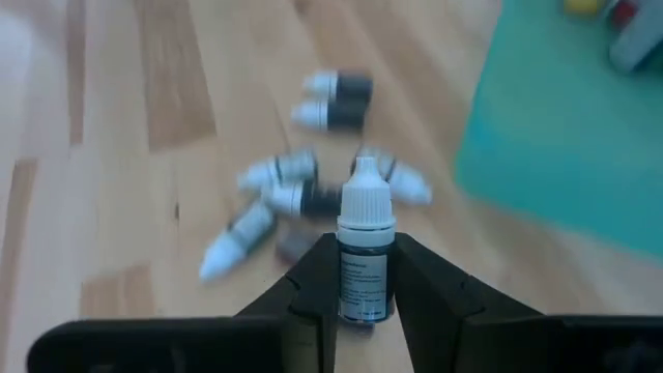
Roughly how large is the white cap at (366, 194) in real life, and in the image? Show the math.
Real size ≈ 2.7 cm
Opposite edges: (366, 156), (366, 246)
Size in pixels = 246 - 156 = 90 px
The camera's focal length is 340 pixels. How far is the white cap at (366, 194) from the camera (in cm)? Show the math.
Distance = focal length * real size / size in pixels = 340 * 2.7 / 90 = 10.2 cm
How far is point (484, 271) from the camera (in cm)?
17.9
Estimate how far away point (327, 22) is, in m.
0.283
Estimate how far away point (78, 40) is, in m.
0.282
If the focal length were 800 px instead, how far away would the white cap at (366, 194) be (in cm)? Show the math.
Distance = focal length * real size / size in pixels = 800 * 2.7 / 90 = 24.0 cm
